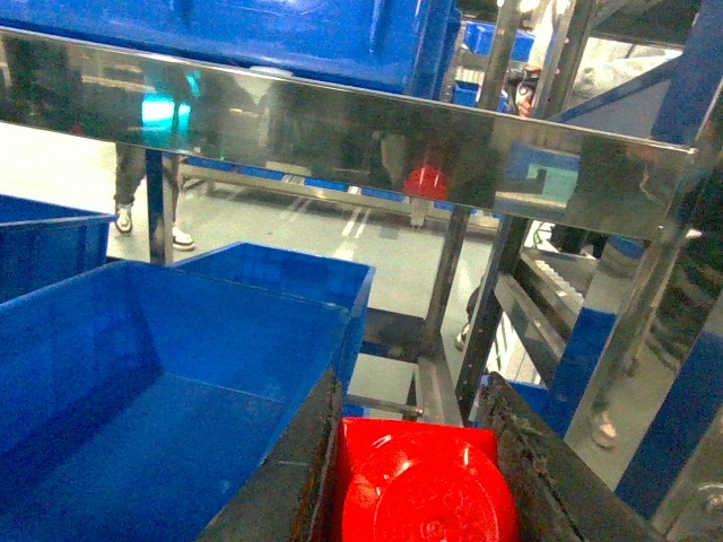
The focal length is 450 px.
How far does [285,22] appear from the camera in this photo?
0.230 metres

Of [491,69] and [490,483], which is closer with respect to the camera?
[490,483]

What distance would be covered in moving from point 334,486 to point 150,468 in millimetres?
525

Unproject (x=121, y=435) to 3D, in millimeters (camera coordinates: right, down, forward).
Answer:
(-296, 185, 539)

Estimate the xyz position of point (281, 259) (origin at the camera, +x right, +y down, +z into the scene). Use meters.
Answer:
(-0.213, -0.054, 1.107)

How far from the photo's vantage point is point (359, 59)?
0.756 feet

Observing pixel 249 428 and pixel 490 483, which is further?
pixel 249 428

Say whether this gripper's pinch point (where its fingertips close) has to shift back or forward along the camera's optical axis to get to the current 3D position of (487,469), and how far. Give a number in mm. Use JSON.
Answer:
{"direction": "back", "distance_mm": 28}

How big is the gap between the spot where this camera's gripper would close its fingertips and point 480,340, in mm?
986

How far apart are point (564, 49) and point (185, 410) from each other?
864 millimetres

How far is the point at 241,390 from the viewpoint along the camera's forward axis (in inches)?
25.99

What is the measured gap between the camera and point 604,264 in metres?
0.243

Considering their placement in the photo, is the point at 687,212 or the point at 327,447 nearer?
the point at 327,447

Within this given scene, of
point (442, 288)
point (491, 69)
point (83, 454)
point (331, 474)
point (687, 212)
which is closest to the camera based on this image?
point (331, 474)

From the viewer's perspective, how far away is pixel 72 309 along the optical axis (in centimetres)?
53.8

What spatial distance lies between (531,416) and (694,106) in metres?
0.185

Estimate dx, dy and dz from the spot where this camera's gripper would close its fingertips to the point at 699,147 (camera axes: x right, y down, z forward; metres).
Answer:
(0.128, -0.078, 0.085)

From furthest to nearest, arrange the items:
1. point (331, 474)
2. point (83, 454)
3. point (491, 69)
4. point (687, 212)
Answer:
point (491, 69) → point (83, 454) → point (687, 212) → point (331, 474)

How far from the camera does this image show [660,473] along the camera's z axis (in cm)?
28.0

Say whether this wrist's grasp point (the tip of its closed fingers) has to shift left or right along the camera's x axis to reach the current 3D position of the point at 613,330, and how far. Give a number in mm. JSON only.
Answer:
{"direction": "right", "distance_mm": 111}

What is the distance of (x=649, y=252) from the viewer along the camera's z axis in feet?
0.678

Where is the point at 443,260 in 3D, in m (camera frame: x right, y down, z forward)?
(0.167, -0.047, 1.019)

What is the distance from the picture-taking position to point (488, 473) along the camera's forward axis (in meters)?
0.073

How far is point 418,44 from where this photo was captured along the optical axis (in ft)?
0.758

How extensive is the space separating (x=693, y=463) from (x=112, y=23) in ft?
1.357

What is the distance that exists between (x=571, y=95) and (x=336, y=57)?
768 millimetres
